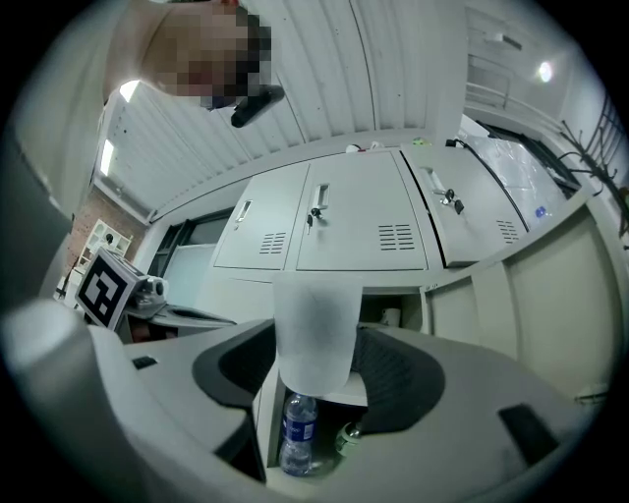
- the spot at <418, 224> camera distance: 10.7 inches
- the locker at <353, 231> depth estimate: 12.3 inches
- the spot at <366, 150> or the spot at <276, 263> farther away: the spot at <366, 150>
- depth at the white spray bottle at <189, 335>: not in the image
